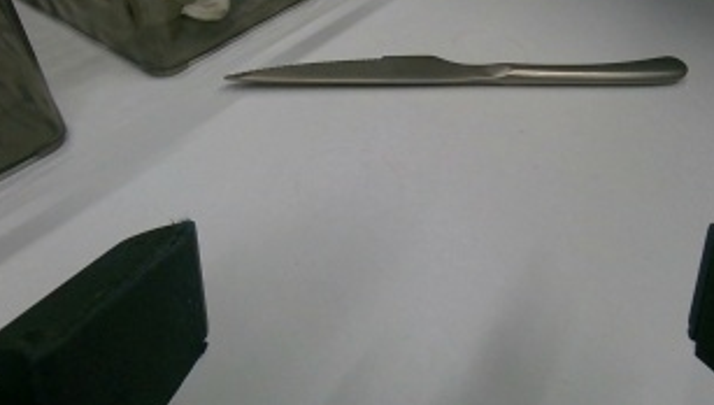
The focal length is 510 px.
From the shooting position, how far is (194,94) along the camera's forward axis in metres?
0.217

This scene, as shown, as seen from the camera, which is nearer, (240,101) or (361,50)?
(240,101)

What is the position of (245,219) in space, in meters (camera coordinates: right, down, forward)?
(-0.038, 0.006, 0.176)

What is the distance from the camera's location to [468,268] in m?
0.168

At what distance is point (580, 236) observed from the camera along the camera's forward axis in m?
0.179

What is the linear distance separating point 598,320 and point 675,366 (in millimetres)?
26

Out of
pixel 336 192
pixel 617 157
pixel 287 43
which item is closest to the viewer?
pixel 336 192

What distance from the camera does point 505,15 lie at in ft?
0.922

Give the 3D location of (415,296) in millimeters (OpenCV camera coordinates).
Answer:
(19, 30, 160)

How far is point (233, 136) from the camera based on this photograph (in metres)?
0.202

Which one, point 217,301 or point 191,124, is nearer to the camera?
point 217,301

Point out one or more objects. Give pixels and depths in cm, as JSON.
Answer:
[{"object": "knife", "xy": [457, 70], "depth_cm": 23.6}]

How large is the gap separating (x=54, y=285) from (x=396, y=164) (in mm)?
119

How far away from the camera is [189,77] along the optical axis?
0.733 feet

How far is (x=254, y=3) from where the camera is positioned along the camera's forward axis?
239mm

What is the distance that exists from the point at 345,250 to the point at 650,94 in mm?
181

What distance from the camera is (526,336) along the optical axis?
0.153 metres

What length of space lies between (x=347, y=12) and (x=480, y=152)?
115 millimetres
